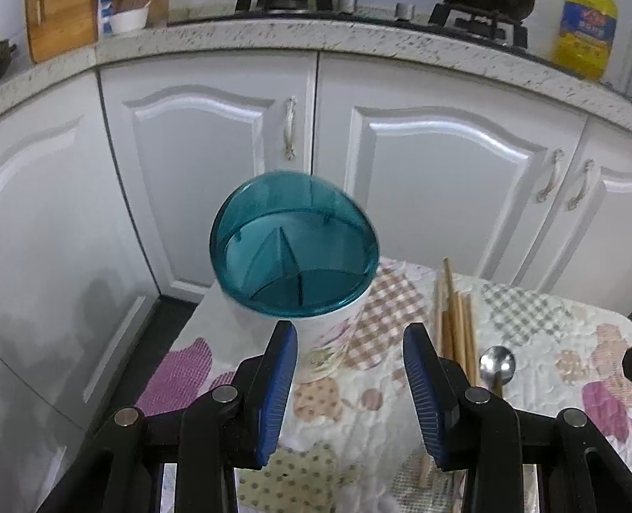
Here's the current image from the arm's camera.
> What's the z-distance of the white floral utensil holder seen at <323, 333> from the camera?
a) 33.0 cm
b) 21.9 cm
b
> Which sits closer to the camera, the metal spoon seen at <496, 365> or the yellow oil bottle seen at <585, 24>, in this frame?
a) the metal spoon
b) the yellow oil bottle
a
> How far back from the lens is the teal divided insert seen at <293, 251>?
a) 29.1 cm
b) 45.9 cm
a
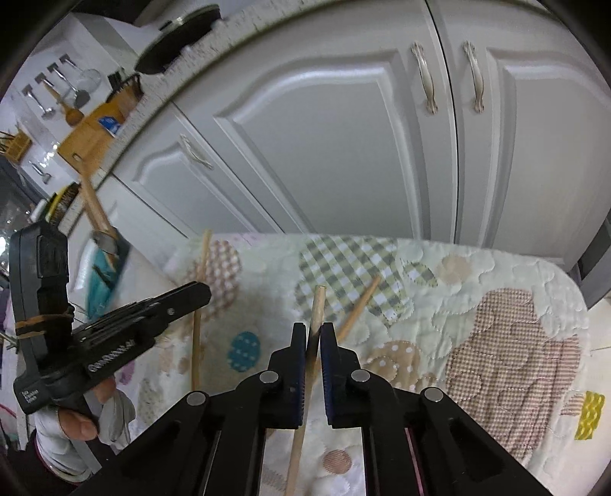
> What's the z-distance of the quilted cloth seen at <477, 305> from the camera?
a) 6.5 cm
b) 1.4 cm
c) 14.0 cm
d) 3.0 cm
c
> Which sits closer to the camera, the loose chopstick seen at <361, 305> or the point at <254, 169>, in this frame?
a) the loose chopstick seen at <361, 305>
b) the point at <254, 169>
a
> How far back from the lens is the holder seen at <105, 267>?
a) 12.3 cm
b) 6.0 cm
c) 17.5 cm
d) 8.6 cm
c
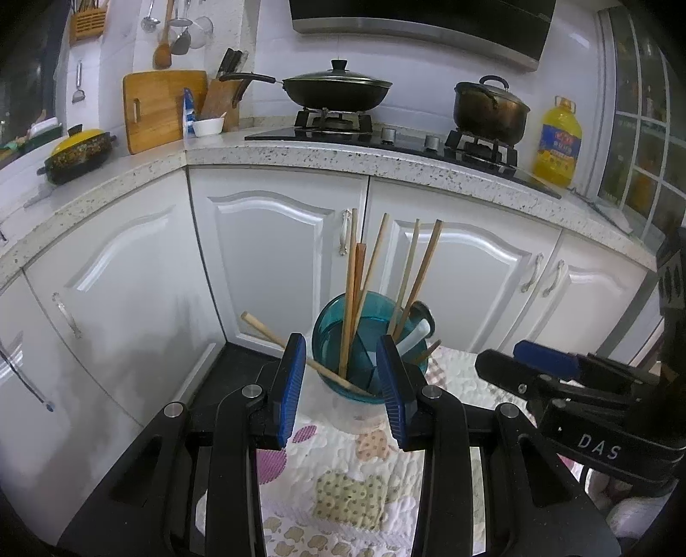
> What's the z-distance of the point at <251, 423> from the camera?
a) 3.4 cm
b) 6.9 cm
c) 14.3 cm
b
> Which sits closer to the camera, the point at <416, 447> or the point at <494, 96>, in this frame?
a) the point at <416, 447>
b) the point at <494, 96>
a
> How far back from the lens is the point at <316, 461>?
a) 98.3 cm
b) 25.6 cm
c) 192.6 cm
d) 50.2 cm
b
